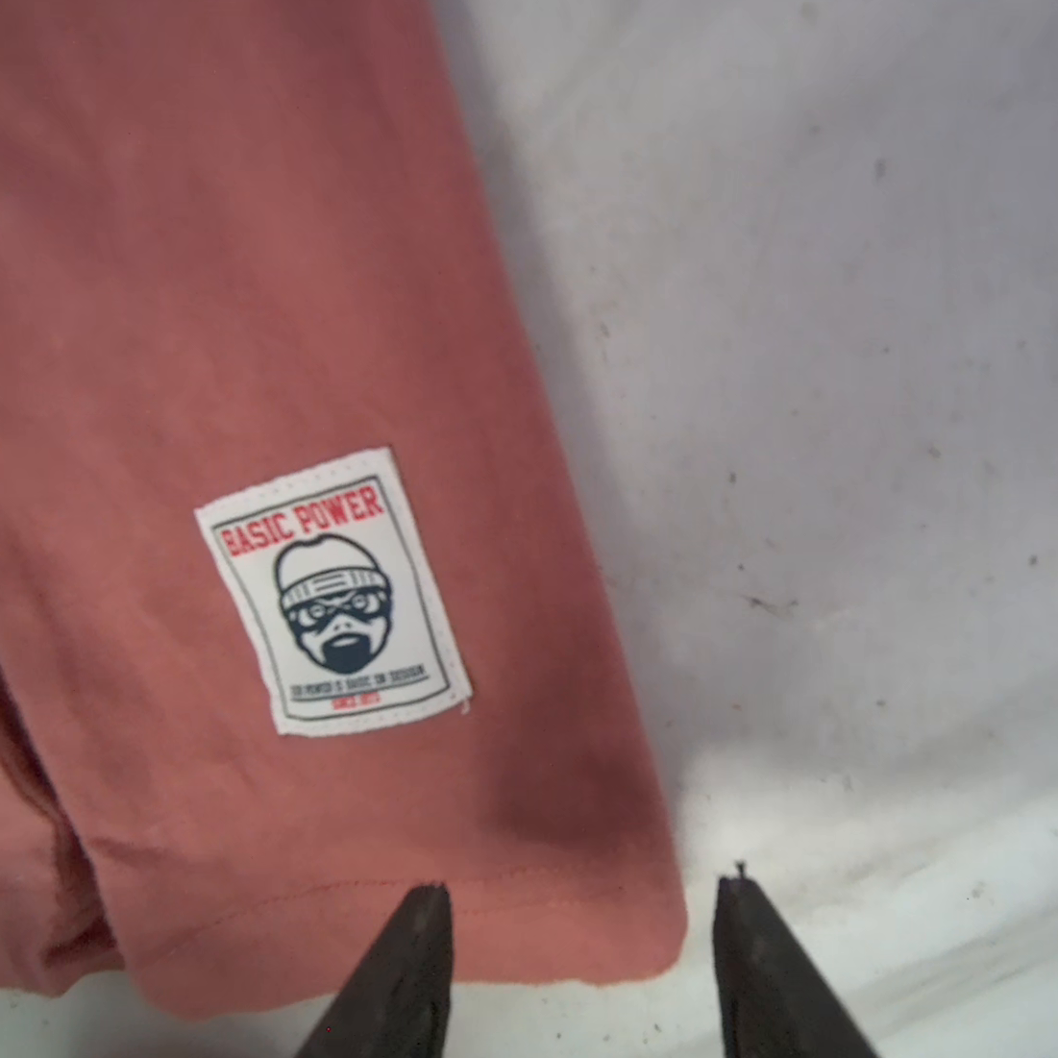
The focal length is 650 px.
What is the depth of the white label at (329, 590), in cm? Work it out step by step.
Actual span ≈ 4.6 cm
Edges: (290, 475), (376, 728)
Span in the image = √((376 - 290)² + (728 - 475)²) = 267 px
Depth = focal length · actual span / span in the image = 650 · 4.6 / 267 = 11.2 cm
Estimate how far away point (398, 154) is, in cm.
8.8
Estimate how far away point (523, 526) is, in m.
0.105
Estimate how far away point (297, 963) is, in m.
0.143
